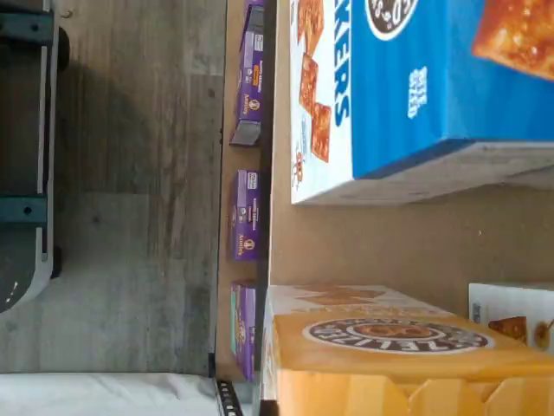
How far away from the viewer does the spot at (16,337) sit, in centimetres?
The spot at (16,337) is at a depth of 97.8 centimetres.

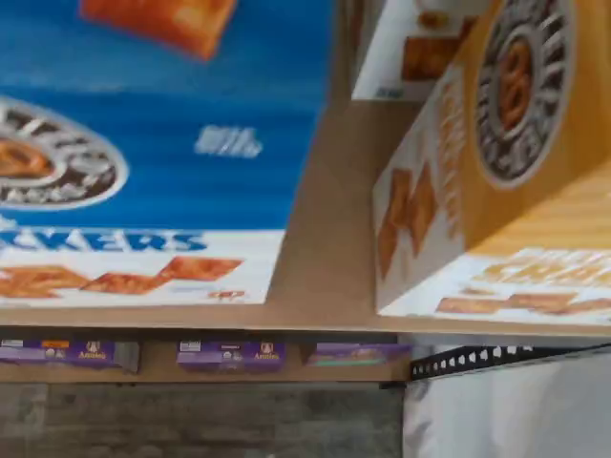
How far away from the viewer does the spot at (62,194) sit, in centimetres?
The spot at (62,194) is at a depth of 15.0 centimetres.

